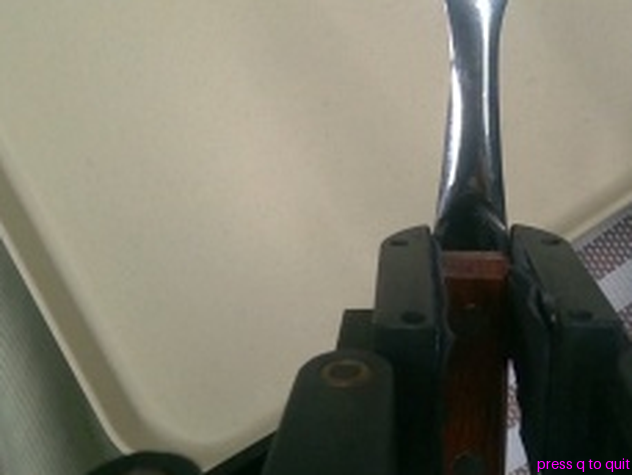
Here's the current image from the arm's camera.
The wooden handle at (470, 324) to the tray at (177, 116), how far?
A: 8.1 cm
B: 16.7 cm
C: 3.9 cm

B: 16.7 cm

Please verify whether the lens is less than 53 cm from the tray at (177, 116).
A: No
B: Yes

B: Yes

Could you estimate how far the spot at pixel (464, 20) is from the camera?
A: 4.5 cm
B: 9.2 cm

B: 9.2 cm

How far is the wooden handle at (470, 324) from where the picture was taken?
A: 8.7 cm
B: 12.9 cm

A: 8.7 cm

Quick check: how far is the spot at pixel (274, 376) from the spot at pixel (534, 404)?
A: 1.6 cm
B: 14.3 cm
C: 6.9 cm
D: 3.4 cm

B: 14.3 cm

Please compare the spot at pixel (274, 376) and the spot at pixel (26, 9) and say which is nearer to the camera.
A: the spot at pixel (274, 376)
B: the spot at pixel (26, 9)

A: the spot at pixel (274, 376)

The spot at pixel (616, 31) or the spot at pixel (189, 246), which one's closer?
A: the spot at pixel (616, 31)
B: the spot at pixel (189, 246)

A: the spot at pixel (616, 31)

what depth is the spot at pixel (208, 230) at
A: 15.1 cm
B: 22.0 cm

B: 22.0 cm

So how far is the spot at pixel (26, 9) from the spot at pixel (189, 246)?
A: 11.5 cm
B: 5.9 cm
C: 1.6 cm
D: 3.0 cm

A: 11.5 cm

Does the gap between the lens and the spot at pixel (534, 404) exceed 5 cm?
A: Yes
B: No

A: Yes

